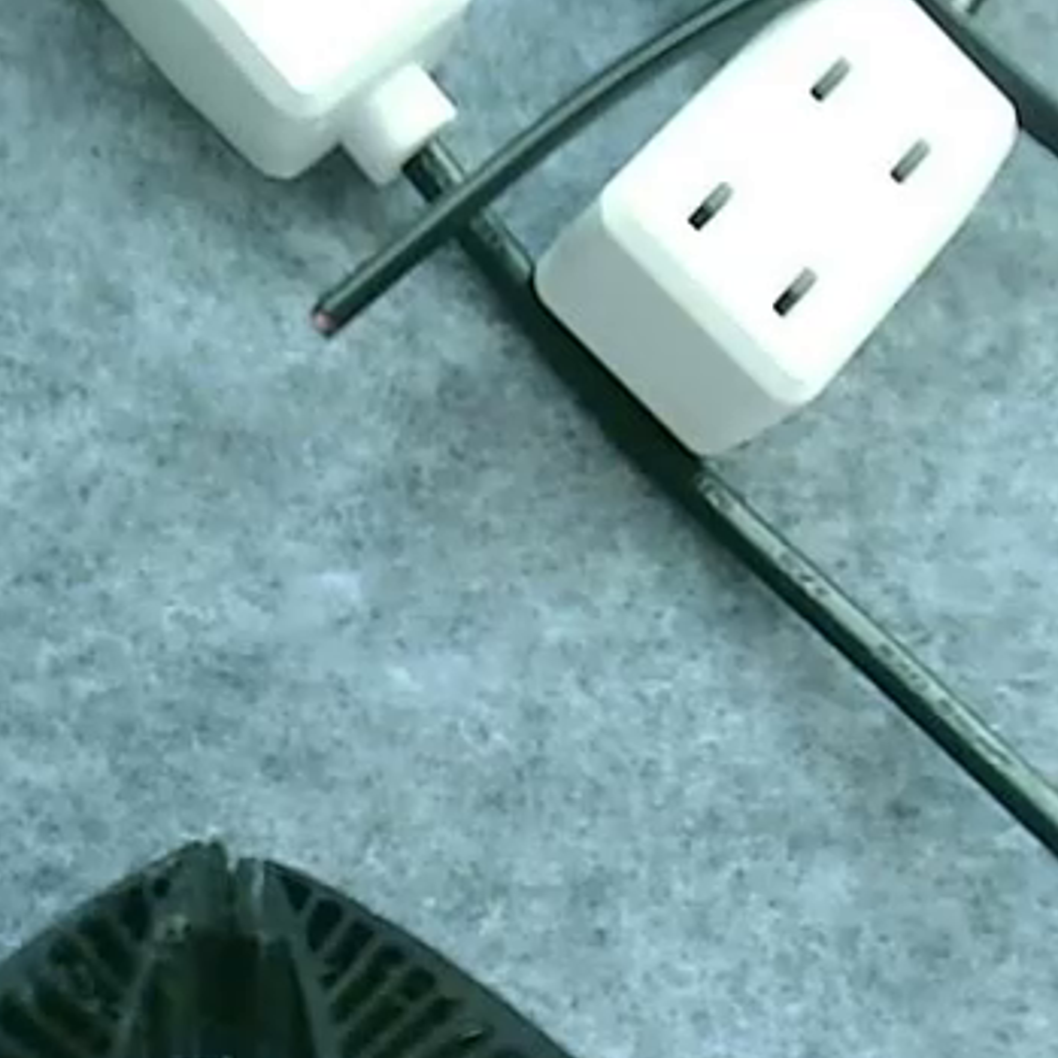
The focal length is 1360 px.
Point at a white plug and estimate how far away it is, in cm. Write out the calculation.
Location: (792, 201)
Endpoints: (625, 380), (953, 43)
Apparent span = sqrt((953 - 625)**2 + (380 - 43)**2) = 470 px
Physical span ~ 5.0 cm
Depth = focal length * physical span / apparent span = 1360 * 5.0 / 470 = 14.5 cm
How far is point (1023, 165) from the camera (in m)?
0.17
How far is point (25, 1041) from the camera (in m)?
0.10
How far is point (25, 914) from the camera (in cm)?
13.8
